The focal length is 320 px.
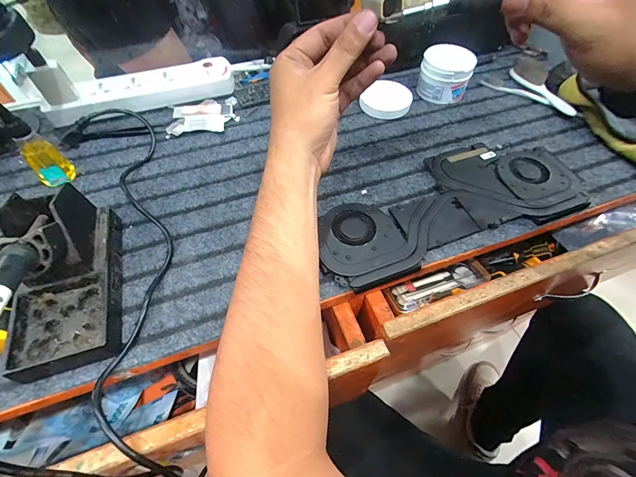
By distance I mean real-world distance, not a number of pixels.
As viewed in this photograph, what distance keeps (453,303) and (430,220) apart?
97mm

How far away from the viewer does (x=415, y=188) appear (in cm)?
40.3

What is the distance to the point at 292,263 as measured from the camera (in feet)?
0.79

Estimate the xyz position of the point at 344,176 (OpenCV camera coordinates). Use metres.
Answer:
(0.034, -0.080, 0.418)

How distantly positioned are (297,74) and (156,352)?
268 millimetres

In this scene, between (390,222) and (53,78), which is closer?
(390,222)

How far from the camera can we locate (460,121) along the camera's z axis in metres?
0.48

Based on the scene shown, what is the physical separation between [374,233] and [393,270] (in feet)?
0.16

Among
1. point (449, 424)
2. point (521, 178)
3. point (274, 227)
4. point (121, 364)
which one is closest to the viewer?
point (274, 227)

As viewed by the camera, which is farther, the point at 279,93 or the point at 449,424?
the point at 449,424

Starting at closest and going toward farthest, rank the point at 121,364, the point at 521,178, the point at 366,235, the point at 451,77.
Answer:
the point at 121,364 < the point at 366,235 < the point at 521,178 < the point at 451,77

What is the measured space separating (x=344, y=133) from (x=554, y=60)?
415 mm

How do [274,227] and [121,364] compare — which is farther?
[121,364]

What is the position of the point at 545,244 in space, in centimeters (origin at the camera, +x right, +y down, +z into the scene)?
(35.6, 1.0, 50.1)

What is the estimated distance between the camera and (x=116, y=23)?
0.62 m

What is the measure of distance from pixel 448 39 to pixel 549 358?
72.4 centimetres

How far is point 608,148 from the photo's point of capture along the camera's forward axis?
1.474 feet

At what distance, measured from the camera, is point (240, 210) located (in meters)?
0.38

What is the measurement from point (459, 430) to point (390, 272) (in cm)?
87.7

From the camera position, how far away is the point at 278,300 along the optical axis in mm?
228

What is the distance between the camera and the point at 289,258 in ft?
0.79

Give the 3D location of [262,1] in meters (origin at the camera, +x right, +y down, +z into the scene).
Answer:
(-0.103, -0.440, 0.606)

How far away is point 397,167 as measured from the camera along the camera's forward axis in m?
0.43
